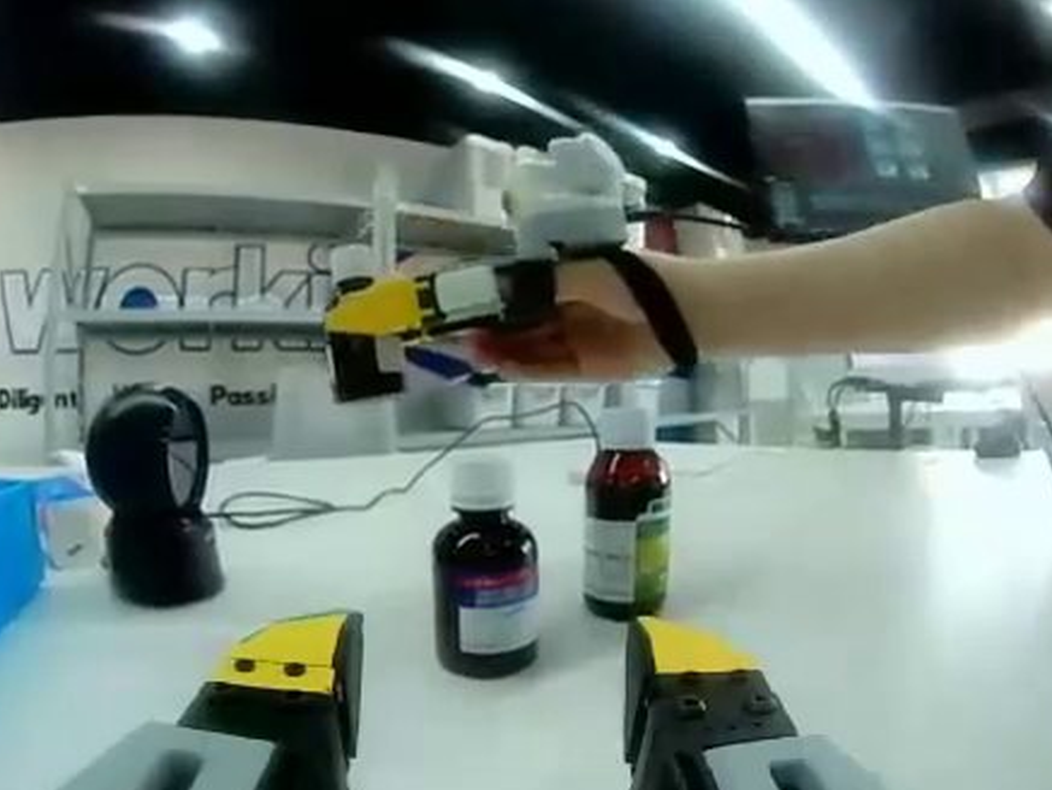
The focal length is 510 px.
How far back from the lens is the bottle at (487, 552)? (Unit: inches) No need to be exact.

8 inches

Is the bottle at (487, 552) small enough across to fit a 3 inches opening? Reply YES or NO.

YES

